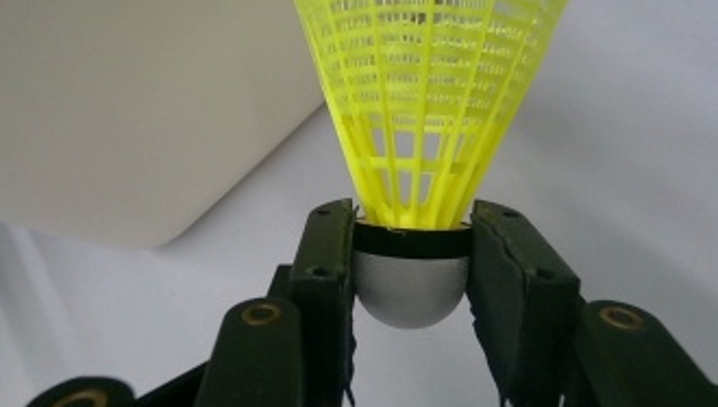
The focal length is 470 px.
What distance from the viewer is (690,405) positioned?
5.1cm

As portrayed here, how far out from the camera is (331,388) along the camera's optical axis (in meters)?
0.08

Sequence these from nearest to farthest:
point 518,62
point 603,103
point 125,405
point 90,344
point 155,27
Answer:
point 125,405, point 518,62, point 155,27, point 603,103, point 90,344

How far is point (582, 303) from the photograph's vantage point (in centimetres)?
7.1

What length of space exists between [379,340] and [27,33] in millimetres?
140

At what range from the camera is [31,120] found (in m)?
0.13

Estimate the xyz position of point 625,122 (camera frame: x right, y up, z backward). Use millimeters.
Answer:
(99, 30, -173)

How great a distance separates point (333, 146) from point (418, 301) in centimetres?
12.4

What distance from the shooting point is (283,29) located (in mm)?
161

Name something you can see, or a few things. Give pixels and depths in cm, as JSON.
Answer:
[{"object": "yellow shuttlecock", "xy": [431, 83], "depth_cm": 7.9}]

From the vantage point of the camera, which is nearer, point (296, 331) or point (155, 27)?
point (296, 331)

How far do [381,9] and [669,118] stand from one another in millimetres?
143

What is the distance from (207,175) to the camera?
190mm

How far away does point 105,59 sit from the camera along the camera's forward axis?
0.420ft

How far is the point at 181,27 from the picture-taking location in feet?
0.44

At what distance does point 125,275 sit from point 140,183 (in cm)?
7.1

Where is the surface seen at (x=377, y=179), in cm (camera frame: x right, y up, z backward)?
(0.3, 0.4, -8.7)

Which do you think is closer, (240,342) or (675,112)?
(240,342)
